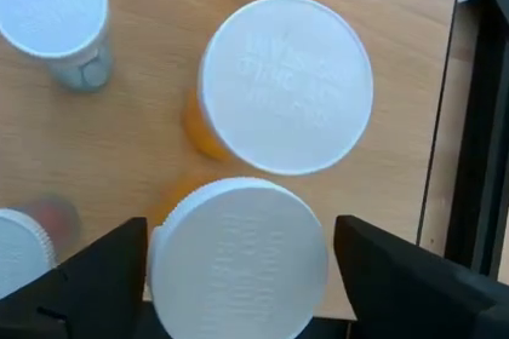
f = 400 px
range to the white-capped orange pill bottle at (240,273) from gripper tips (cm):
2
